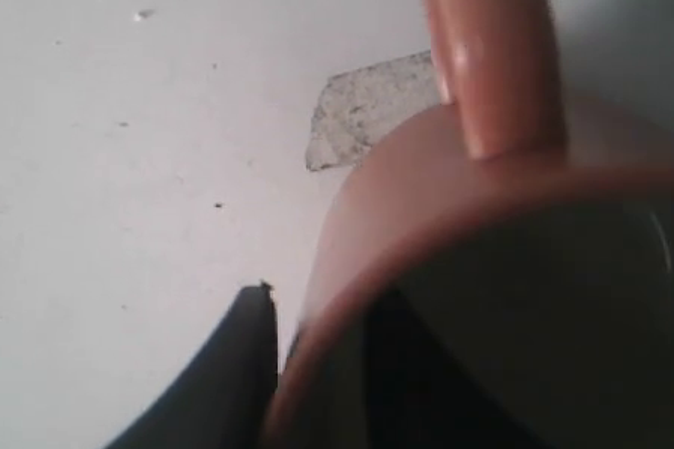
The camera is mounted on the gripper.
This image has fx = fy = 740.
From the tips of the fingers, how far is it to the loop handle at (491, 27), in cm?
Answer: about 6.1 cm
